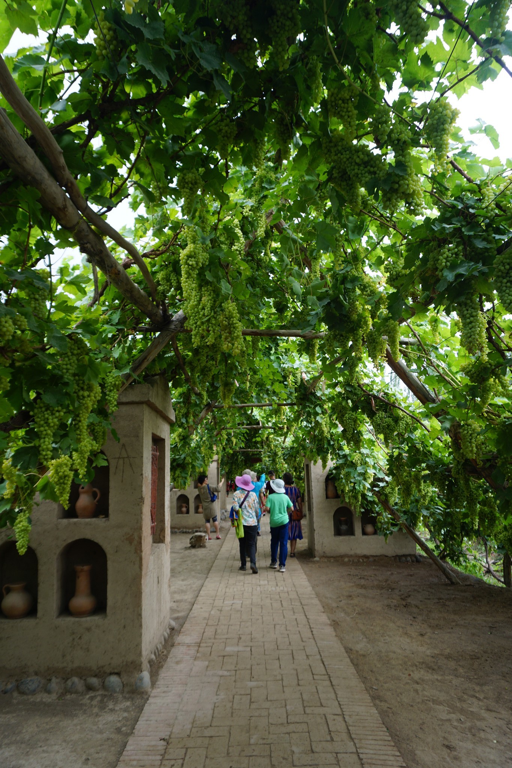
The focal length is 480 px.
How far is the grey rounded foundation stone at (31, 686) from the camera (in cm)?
383.4
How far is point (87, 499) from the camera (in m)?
4.35
